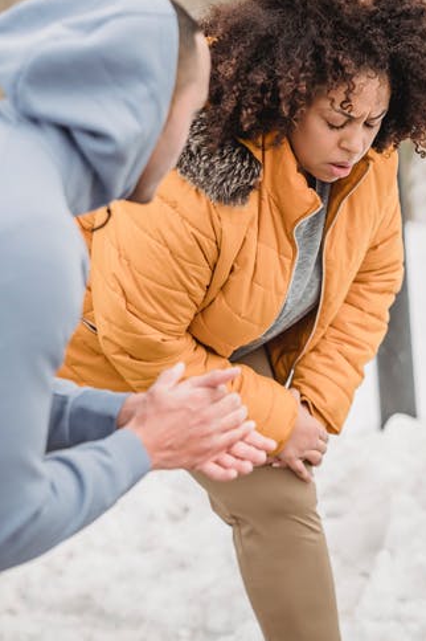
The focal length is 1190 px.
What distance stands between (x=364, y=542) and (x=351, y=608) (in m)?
0.26

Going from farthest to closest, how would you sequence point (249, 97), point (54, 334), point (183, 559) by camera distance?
1. point (183, 559)
2. point (249, 97)
3. point (54, 334)

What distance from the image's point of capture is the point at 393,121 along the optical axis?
2.69 metres

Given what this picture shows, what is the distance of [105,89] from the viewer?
1.72m

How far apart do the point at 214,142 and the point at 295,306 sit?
457 millimetres

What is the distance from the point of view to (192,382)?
1.95 meters

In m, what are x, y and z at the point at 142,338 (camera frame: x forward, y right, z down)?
(2.54, -0.15, 0.04)

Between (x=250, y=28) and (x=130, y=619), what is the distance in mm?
1871

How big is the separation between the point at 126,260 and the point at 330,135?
0.51 meters

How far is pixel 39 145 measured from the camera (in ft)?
5.53

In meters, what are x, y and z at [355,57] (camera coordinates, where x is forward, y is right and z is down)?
(2.45, 0.30, -0.55)

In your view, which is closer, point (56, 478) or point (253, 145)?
point (56, 478)

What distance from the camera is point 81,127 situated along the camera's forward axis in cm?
170

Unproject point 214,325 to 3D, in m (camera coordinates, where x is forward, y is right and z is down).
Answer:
(2.64, 0.00, 0.01)

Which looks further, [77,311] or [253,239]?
[253,239]

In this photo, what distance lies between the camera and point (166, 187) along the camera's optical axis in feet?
8.35

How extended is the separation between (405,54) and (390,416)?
6.00 ft

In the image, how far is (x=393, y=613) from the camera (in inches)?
131

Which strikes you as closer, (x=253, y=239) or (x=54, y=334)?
(x=54, y=334)

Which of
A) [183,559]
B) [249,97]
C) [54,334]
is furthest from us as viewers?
[183,559]

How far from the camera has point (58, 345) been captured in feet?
5.33

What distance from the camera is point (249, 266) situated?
257 cm

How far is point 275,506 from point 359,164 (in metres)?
0.79
